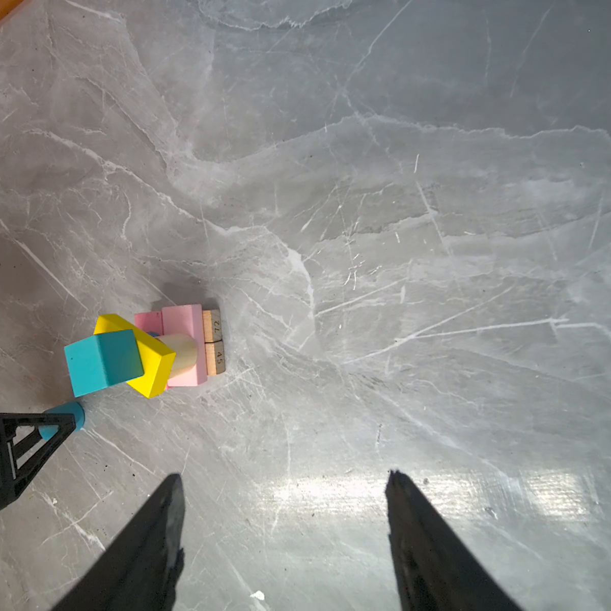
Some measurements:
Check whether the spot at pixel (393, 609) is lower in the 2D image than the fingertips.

yes

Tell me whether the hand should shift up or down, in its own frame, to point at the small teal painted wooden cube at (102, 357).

down

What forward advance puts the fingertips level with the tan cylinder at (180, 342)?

approximately 151 mm

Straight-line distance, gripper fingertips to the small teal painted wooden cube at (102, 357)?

approximately 154 mm

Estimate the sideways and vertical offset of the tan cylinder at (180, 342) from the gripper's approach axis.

75 mm to the left; 55 mm down

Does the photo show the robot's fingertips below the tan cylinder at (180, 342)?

yes

